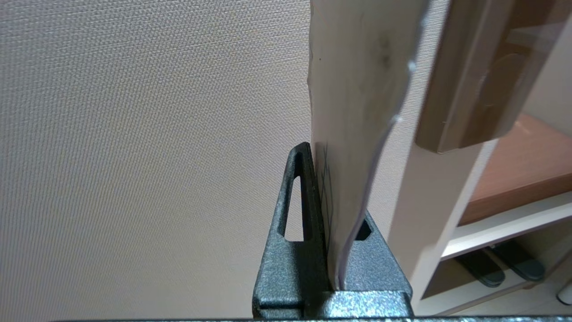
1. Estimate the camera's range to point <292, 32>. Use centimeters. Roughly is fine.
roughly 15 centimeters
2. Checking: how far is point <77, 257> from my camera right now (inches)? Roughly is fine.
roughly 8 inches
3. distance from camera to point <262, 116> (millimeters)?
roughly 175 millimeters
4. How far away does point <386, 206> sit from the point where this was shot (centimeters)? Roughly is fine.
roughly 27 centimeters
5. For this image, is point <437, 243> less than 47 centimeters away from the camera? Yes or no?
yes
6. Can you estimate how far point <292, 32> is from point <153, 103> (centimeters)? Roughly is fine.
roughly 8 centimeters
